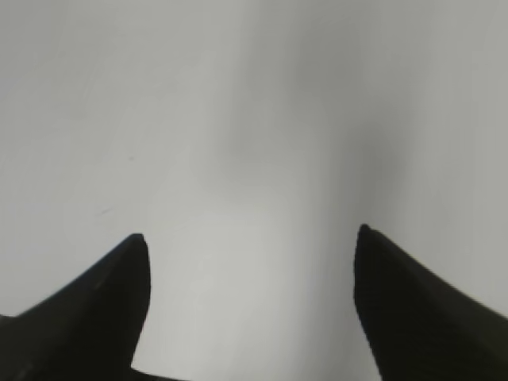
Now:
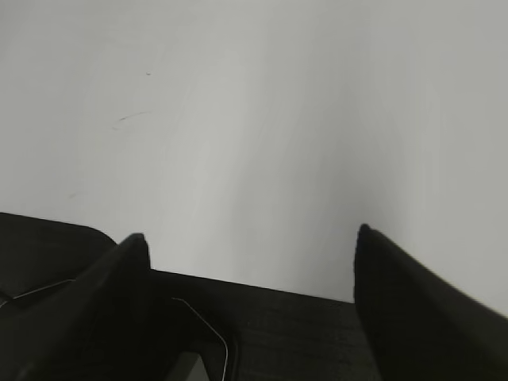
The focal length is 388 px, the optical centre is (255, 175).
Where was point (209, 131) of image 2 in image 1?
[202, 238]
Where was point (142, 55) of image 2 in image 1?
[125, 147]
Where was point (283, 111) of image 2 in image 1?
[285, 217]
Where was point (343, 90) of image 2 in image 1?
[353, 194]
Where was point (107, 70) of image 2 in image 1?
[86, 165]
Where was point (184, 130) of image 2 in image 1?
[175, 237]
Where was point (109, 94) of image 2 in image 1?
[90, 195]
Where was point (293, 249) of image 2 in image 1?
[291, 368]
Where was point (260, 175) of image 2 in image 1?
[258, 289]
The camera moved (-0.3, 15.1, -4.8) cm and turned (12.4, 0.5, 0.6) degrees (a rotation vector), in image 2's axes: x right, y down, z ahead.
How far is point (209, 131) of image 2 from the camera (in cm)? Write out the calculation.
In image 1: (202, 238)
Lens distortion: small
With the camera's turn undone = (202, 238) rotated by (-12.4, -0.5, -0.6) degrees = (196, 330)
Disparity in y = 330 - 131 = 199 px
Pixels from centre = 330 - 175 = 155 px
Depth = (focal length × move down - pixels from centre × move ahead) / disparity = (388 × 15.1 - 155 × (-4.8)) / 199 = (5858.8 - (-744)) / 199 = 6602.8 / 199 = 33.2 cm
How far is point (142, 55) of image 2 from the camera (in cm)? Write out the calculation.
In image 1: (125, 147)
Lens distortion: small
With the camera's turn undone = (125, 147) rotated by (-12.4, -0.5, -0.6) degrees = (120, 233)
Disparity in y = 233 - 55 = 178 px
Pixels from centre = 233 - 175 = 58 px
Depth = (focal length × move down - pixels from centre × move ahead) / disparity = (388 × 15.1 - 58 × (-4.8)) / 178 = (5858.8 - (-278.4)) / 178 = 6137.2 / 178 = 34.5 cm
